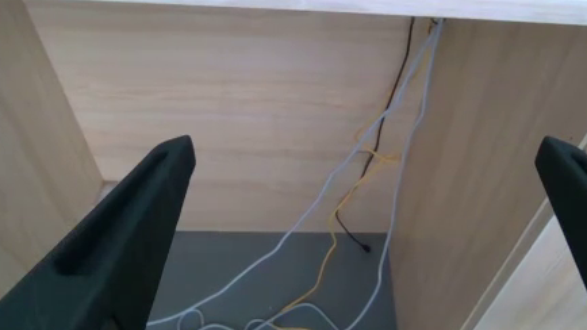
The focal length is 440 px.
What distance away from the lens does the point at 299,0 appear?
0.966ft

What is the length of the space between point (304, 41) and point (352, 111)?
188mm

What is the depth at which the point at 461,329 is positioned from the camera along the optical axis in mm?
672

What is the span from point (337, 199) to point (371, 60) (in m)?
0.422

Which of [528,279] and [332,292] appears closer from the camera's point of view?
[528,279]

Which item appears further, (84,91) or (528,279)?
(84,91)

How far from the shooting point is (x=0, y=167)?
0.761 meters

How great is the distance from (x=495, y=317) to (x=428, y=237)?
257 mm

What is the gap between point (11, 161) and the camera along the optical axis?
789 millimetres

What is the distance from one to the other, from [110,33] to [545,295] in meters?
0.815

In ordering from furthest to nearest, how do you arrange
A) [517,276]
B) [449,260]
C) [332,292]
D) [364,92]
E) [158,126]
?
[332,292]
[158,126]
[364,92]
[449,260]
[517,276]

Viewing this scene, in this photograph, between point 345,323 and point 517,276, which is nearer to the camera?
point 517,276

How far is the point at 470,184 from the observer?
2.122ft

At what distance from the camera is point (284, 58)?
84.4 centimetres

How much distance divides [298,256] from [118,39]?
662 mm

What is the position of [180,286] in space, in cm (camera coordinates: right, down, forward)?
(-27.7, 29.9, 113.6)

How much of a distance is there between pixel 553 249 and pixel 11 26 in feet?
2.855

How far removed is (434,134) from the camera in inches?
31.81

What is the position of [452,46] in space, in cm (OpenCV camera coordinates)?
(25.9, -19.3, 71.0)

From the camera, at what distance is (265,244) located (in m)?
1.196

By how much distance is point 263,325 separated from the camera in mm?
1078

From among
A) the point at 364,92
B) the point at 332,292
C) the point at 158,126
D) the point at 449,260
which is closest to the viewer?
the point at 449,260

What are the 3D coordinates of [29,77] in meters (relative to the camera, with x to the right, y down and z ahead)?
(-0.459, -0.152, 0.825)
